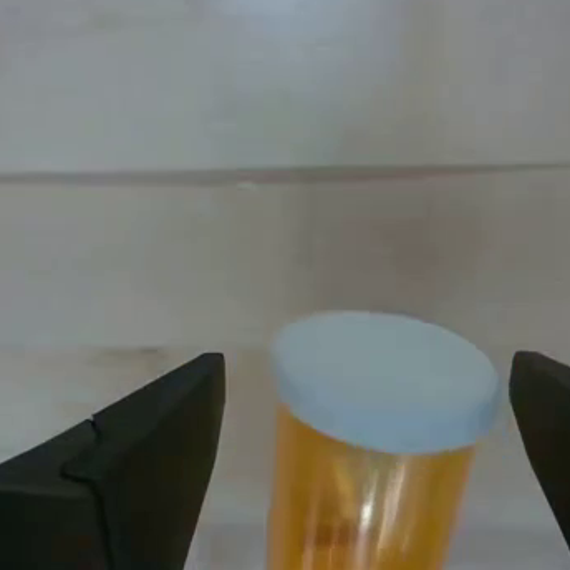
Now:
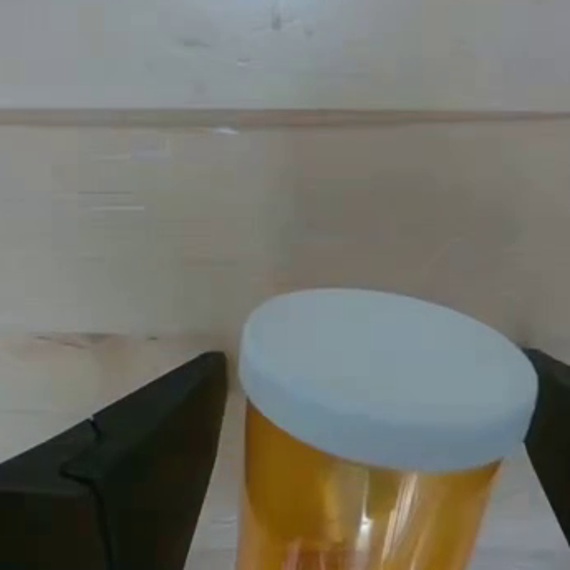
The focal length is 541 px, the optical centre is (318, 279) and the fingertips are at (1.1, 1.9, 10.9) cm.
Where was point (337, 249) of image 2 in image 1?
[347, 281]
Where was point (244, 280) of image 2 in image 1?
[273, 305]
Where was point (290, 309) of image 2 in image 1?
[311, 327]
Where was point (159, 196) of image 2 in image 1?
[204, 243]
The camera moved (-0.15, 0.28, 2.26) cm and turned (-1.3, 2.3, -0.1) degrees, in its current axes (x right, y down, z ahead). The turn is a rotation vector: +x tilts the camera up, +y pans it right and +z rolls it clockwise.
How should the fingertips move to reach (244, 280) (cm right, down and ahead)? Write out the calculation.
Same point in image 1: (273, 305)
Lens distortion: small
With the camera's turn undone = (273, 305) rotated by (1.3, -2.3, 0.1) degrees = (251, 293)
Parallax in y = 293 - 280 = 13 px
Pixels from centre = 293 - 279 = 14 px
Depth = (focal length * move down - pixels from centre * move ahead) / parallax = (541 * 0.28 - 14 * 2.26) / 13 = (151.48 - 31.64) / 13 = 119.84 / 13 = 9.2 cm
Right of the camera = (x - centre x) * depth / focal length = (244 - 318) * 9.2 / 541 = -1.3 cm
Down from the camera = (y - centre y) * depth / focal length = (280 - 279) * 9.2 / 541 = 0.0 cm
Offset = (right, down, depth) - fingertips = (-1.3, 0.0, 9.2) - (1.1, 1.9, 10.9) = (-2.4, -1.9, -1.7) cm
Between the fingers? no
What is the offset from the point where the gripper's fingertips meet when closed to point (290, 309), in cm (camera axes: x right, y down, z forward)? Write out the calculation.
Same point in image 1: (311, 327)
Lens distortion: small
With the camera's turn undone = (311, 327) rotated by (1.3, -2.3, 0.1) degrees = (289, 315)
Parallax in y = 315 - 309 = 6 px, too small to triangulate
Estimated depth ≈ 9.7 cm
Right of the camera = (x - centre x) * depth / focal length = (290 - 318) * 9.7 / 541 = -0.5 cm
Down from the camera = (y - centre y) * depth / focal length = (309 - 279) * 9.7 / 541 = 0.5 cm
Offset = (right, down, depth) - fingertips = (-0.5, 0.5, 9.7) - (1.1, 1.9, 10.9) = (-1.6, -1.4, -1.2) cm
Between the fingers? maybe
